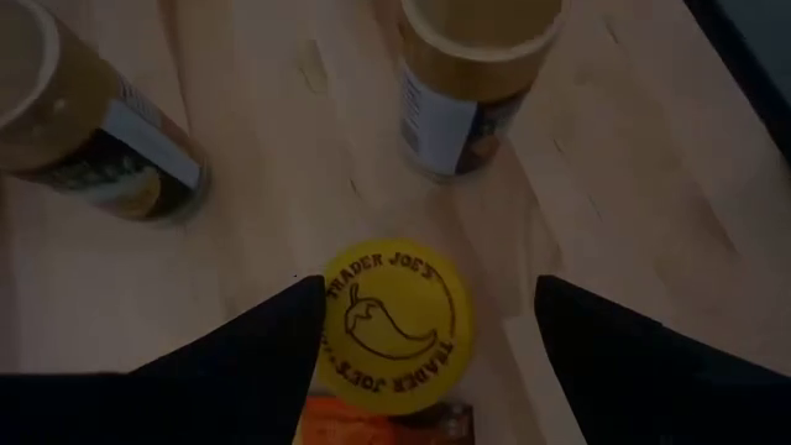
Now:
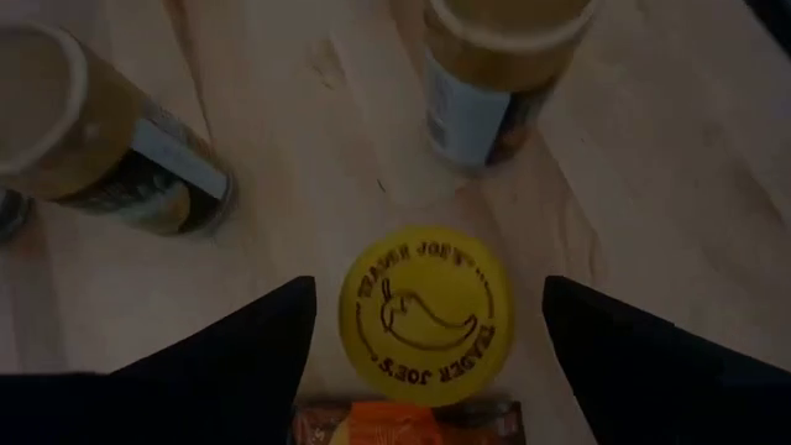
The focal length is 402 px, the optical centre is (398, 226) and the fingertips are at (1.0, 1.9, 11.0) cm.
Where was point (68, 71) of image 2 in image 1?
[41, 43]
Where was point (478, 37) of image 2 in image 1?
[449, 46]
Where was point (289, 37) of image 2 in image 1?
[277, 38]
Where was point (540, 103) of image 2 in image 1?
[509, 114]
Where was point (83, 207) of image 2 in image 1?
[46, 183]
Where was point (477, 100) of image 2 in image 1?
[446, 109]
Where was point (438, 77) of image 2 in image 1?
[410, 84]
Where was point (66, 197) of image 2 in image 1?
[27, 171]
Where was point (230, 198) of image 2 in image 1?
[203, 188]
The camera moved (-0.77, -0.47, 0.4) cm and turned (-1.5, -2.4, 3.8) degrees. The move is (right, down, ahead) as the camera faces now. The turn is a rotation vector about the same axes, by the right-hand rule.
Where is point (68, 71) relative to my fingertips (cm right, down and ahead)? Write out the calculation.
Match in image 1: (41, 43)
Lens distortion: small
With the camera's turn undone = (41, 43) rotated by (1.5, 2.4, -3.8) degrees = (55, 60)
Disparity in x = 55 - 68 = -13 px
Pixels from centre = 55 - 398 = -343 px
Depth = (focal length × move right - pixels from centre × move ahead) / disparity = (402 × (-0.77) - (-343) × 0.4) / (-13) = (-309.54 - (-137.2)) / (-13) = -172.34 / (-13) = 13.3 cm
Right of the camera ≈ -11.1 cm
Down from the camera ≈ -5.2 cm
From the fingertips = (right, down, depth) - fingertips = (-11.1, -5.2, 13.3) - (1.0, 1.9, 11.0) = (-12.1, -7.1, 2.3) cm
Between the fingers? no
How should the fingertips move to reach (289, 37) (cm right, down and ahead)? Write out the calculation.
Match in image 1: (277, 38)
Lens distortion: small
With the camera's turn undone = (277, 38) rotated by (1.5, 2.4, -3.8) degrees = (281, 35)
Disparity in x = 281 - 289 = -8 px, too small to triangulate
Depth by eye ≈ 26.6 cm
Right of the camera = (x - centre x) × depth / focal length = (289 - 398) × 26.6 / 402 = -7.2 cm
Down from the camera = (y - centre y) × depth / focal length = (37 - 226) × 26.6 / 402 = -12.5 cm
From the fingertips = (right, down, depth) - fingertips = (-7.2, -12.5, 26.6) - (1.0, 1.9, 11.0) = (-8.2, -14.4, 15.6) cm
Between the fingers? no
